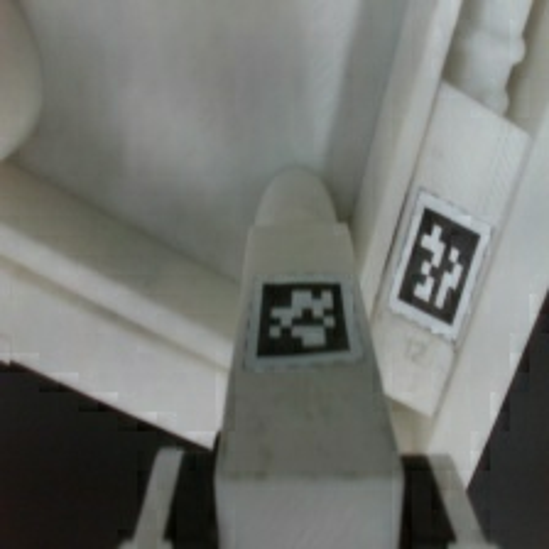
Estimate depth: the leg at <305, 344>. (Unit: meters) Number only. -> 0.081
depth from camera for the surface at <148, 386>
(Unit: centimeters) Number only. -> 14.3
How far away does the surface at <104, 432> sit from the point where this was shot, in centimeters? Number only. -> 18.3
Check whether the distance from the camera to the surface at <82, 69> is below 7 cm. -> no
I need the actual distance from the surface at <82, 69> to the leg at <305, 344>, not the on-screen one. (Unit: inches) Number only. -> 4.3
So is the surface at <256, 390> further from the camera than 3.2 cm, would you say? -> yes
